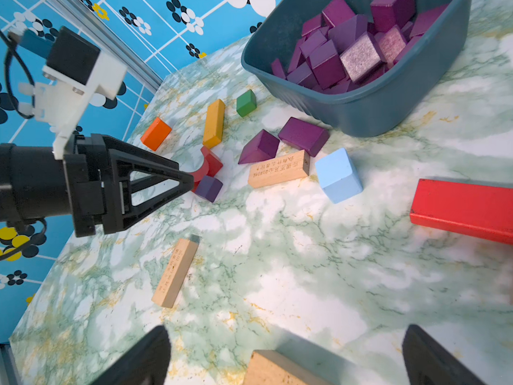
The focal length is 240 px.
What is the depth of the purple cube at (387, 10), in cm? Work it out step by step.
True size ≈ 4.4 cm
Opposite edges: (371, 10), (415, 10)
Size in pixels = 415 - 371 = 44 px
Distance from the camera = focal length * true size / size in pixels = 240 * 4.4 / 44 = 24.0 cm
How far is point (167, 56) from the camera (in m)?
0.652
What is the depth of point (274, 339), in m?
0.200
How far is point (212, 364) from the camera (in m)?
0.219
